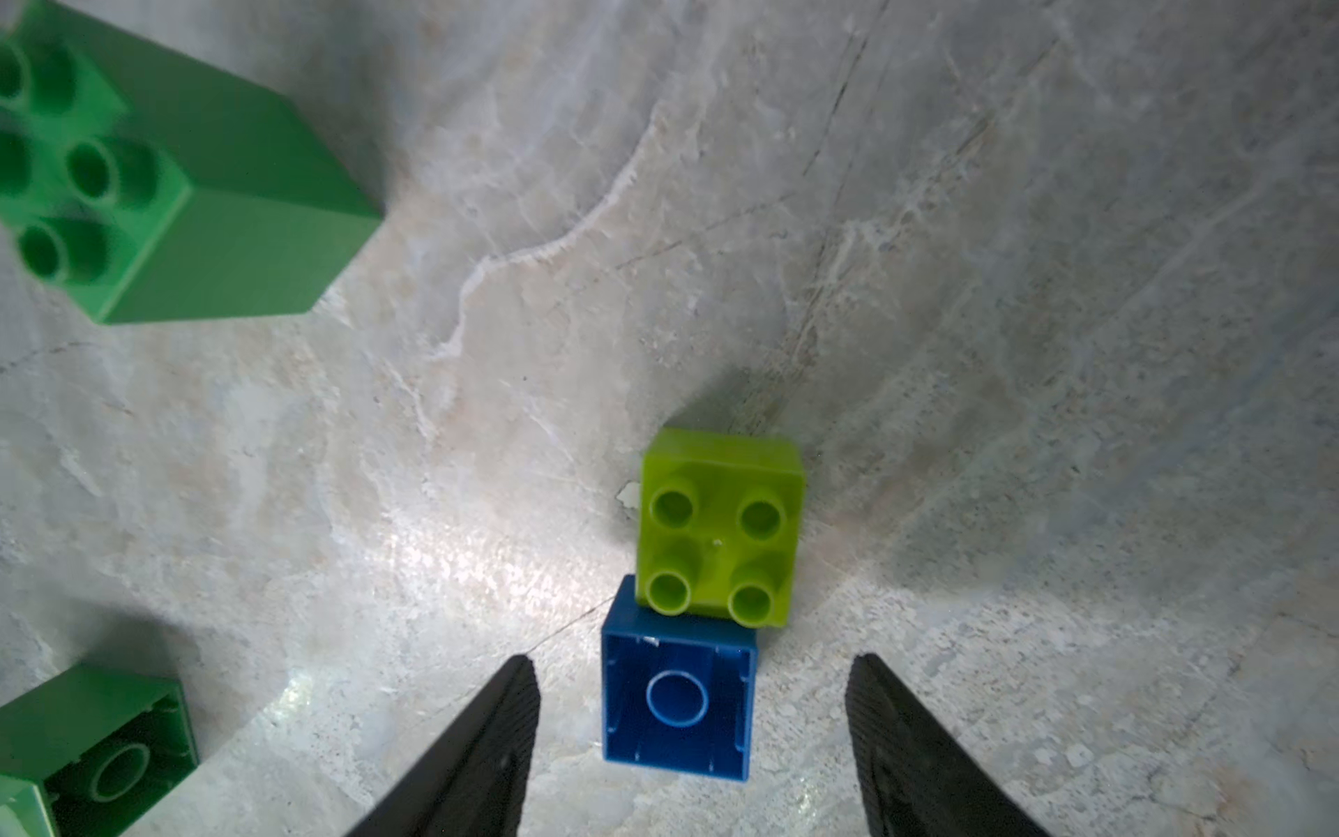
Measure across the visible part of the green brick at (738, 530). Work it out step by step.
Physical span ≈ 3.0 cm
Edge pixels: (641, 520), (797, 536)
Span in the image = √((797 - 641)² + (536 - 520)²) = 157 px
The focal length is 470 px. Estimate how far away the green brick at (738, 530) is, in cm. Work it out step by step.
Depth = focal length · physical span / span in the image = 470 · 3.0 / 157 = 9.0 cm
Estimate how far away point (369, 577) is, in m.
0.132
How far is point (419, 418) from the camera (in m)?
0.120
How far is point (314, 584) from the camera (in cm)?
13.5
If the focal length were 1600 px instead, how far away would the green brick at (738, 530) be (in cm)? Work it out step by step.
Depth = focal length · physical span / span in the image = 1600 · 3.0 / 157 = 30.6 cm
